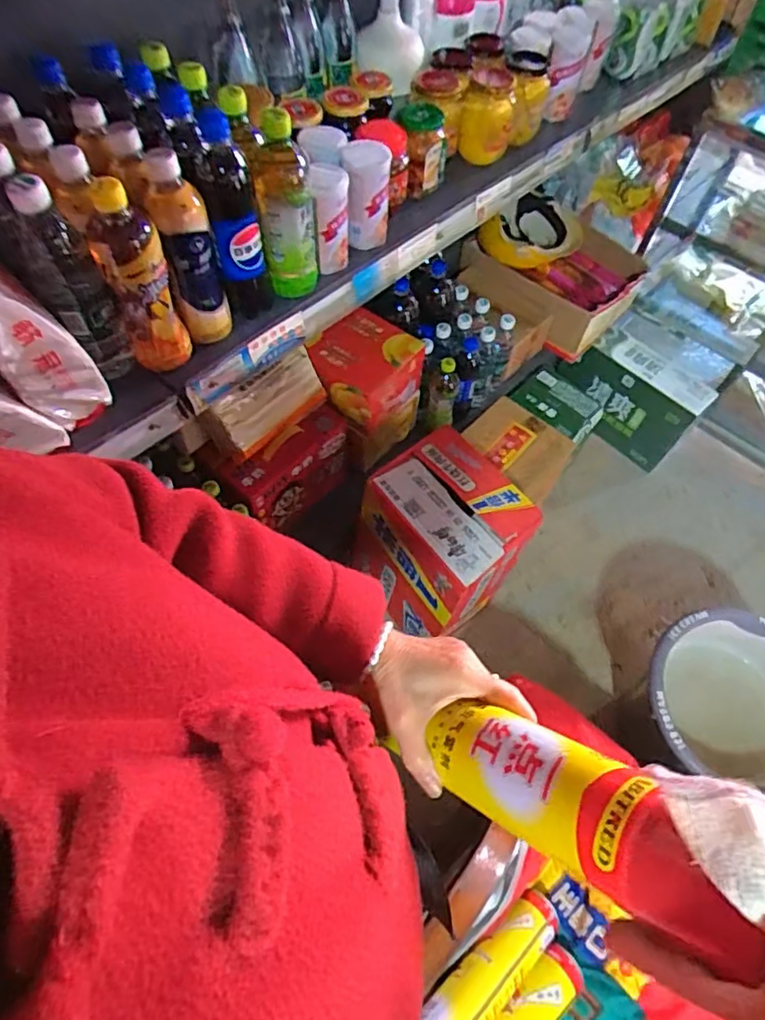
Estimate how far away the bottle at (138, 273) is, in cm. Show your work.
Edges: (97, 177), (177, 368)
Real size ≈ 21.6 cm
Apparent size = sqrt((177 - 97)^2 + (368 - 177)^2) = 207 px
Focal length ≈ 590 px
Distance from the camera = focal length * real size / apparent size = 590 * 21.6 / 207 = 61.6 cm
